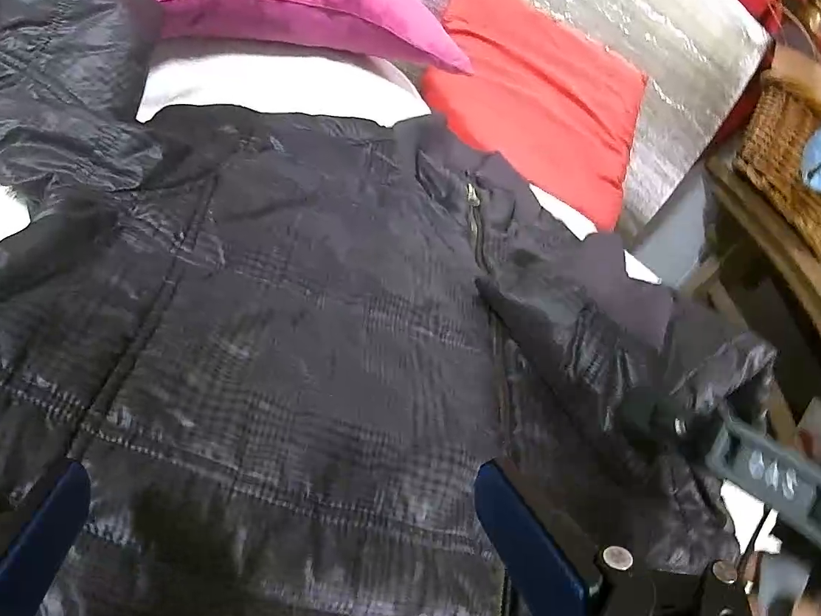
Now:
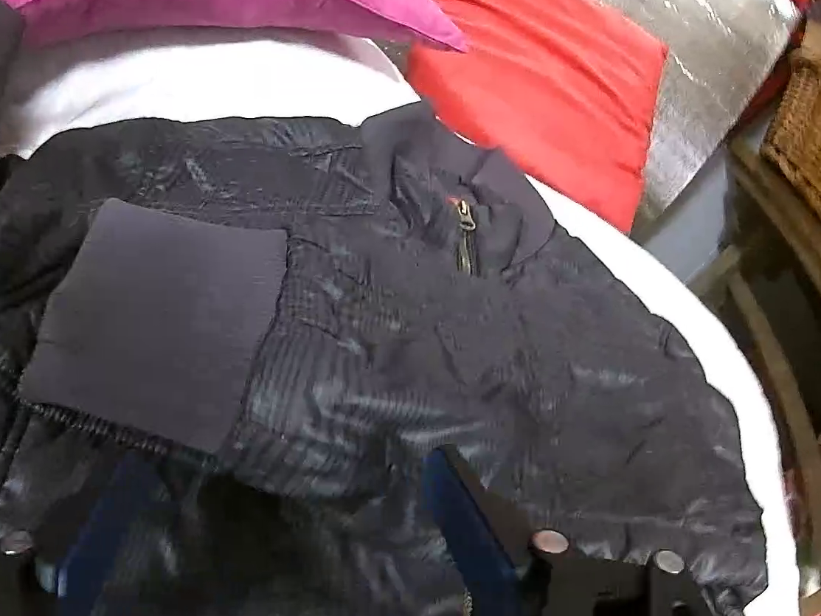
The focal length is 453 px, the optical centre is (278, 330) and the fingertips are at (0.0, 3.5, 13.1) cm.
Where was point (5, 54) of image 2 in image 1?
[149, 34]
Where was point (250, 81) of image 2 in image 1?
[309, 88]
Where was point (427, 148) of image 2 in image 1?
[441, 147]
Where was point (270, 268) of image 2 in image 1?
[336, 210]
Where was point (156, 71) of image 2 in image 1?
[237, 72]
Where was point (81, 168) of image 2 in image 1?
[194, 129]
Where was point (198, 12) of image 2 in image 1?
[278, 30]
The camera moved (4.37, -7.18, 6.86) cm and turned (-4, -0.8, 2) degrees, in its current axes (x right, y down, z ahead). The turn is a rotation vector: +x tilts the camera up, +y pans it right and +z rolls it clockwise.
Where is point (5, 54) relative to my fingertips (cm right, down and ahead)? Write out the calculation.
In image 1: (149, 34)
Lens distortion: too large to triangulate
Depth ~ 15.2 cm
Right of the camera ~ -12.7 cm
Down from the camera ~ -12.8 cm
Offset = (right, down, depth) - fingertips = (-12.7, -12.8, 15.2) - (0.0, 3.5, 13.1) = (-12.7, -16.3, 2.1) cm
Would closing now pinch that exact spot? no
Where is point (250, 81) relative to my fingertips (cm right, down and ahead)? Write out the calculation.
In image 1: (309, 88)
Lens distortion: too large to triangulate
Depth ~ 28.1 cm
Right of the camera ~ -2.0 cm
Down from the camera ~ -17.3 cm
Offset = (right, down, depth) - fingertips = (-2.0, -17.3, 28.1) - (0.0, 3.5, 13.1) = (-2.0, -20.8, 15.0) cm
Would closing now pinch that exact spot? no
